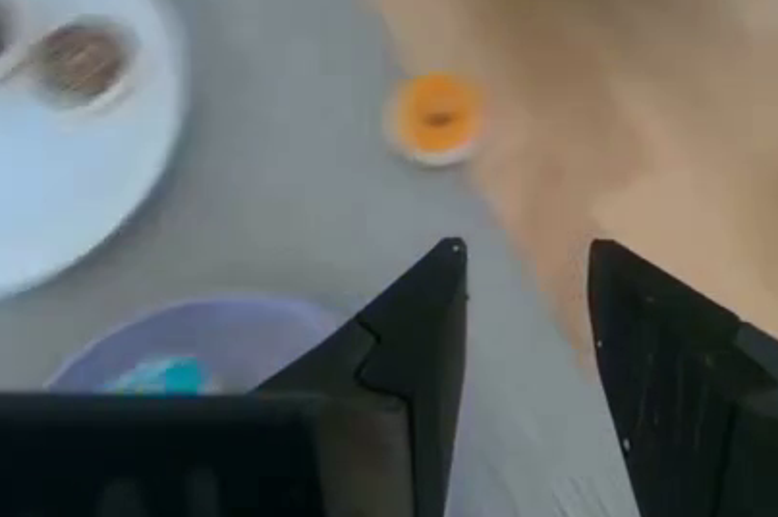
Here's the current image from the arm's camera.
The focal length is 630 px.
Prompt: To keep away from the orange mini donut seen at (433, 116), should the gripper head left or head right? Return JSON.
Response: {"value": "right"}

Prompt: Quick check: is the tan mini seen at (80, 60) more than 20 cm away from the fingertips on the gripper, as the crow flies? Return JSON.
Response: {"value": true}

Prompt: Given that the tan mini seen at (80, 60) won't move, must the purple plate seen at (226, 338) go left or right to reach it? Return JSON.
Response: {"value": "left"}

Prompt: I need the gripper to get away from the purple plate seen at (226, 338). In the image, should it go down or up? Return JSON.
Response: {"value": "up"}

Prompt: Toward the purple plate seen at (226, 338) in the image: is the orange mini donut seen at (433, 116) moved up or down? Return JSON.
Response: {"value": "down"}

